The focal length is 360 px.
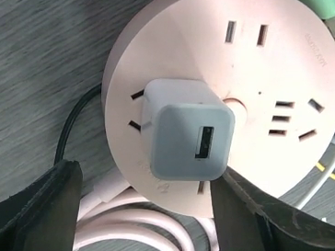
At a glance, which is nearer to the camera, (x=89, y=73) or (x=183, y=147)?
(x=183, y=147)

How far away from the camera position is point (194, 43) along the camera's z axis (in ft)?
0.434

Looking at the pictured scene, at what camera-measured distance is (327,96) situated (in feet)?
0.494

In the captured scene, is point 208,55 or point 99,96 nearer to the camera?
point 208,55

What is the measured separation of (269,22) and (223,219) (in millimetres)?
73

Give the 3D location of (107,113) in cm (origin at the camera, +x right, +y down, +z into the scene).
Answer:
(-2.3, -0.5, 13.7)

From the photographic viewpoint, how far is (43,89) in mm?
160

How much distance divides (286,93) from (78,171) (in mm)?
88

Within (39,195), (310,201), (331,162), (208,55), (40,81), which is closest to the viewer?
(39,195)

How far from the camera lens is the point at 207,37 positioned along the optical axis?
0.132 m

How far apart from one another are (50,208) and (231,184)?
0.055 meters

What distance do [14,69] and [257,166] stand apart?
0.113 meters

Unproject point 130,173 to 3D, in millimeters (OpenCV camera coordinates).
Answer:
(-15, 19, 147)

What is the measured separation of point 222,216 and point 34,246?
6.3 cm

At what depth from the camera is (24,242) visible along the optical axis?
0.079 m

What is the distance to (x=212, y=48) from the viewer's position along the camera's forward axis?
0.134 m

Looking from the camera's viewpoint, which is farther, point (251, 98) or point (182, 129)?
point (251, 98)

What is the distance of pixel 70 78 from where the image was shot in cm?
16.0

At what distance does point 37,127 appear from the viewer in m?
0.165

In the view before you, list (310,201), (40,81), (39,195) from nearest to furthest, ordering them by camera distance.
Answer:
(39,195) → (40,81) → (310,201)

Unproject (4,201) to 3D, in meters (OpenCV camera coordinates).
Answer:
(-0.044, 0.021, 0.095)

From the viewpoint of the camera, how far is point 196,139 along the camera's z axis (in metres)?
0.114

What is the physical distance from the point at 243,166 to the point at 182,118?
0.056 m
